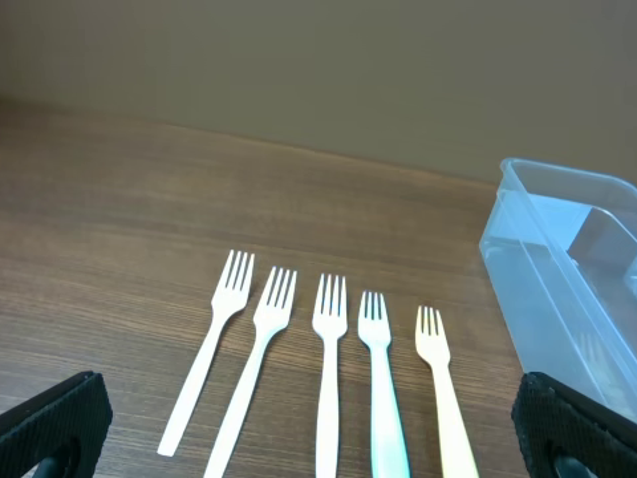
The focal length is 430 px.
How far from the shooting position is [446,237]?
483 mm

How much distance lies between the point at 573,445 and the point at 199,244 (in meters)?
0.364

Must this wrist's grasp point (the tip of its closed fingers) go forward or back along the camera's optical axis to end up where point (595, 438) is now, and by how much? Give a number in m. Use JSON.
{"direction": "back", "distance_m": 0.026}

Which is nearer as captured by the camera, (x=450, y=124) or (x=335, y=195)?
(x=335, y=195)

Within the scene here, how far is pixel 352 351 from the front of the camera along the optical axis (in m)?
0.325

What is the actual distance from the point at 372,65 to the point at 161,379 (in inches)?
17.69

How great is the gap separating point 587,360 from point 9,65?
29.98 inches

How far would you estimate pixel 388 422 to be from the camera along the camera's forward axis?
27.7cm

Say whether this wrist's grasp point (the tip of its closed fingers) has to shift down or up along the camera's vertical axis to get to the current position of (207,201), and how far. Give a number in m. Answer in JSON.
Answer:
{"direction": "up", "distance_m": 0.075}

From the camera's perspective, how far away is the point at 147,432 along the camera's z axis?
0.249 metres

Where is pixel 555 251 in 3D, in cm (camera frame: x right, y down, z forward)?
(16.8, 0.9, 30.4)

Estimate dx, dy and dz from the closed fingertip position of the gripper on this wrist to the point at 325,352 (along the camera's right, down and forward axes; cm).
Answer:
(0.7, 5.0, 22.3)

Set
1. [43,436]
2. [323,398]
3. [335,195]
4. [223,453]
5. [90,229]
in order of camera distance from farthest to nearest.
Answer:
1. [335,195]
2. [90,229]
3. [323,398]
4. [223,453]
5. [43,436]

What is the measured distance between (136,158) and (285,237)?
0.755 feet

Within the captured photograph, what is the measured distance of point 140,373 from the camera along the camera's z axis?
0.917 feet

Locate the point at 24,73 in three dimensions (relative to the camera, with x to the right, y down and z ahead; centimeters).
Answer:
(-41.9, -23.6, 60.6)

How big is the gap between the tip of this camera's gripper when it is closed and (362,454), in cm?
19.2

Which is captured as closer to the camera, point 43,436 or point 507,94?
point 43,436

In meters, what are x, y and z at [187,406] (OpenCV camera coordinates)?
(-0.081, 0.104, 0.266)

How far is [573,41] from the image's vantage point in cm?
51.1

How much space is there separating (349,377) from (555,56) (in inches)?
18.50

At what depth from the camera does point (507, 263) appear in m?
0.395

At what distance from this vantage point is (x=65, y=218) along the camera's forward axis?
40.5 cm

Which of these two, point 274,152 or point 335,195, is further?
point 274,152

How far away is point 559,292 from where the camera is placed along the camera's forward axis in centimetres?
29.6

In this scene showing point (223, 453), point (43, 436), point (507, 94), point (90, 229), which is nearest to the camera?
point (43, 436)
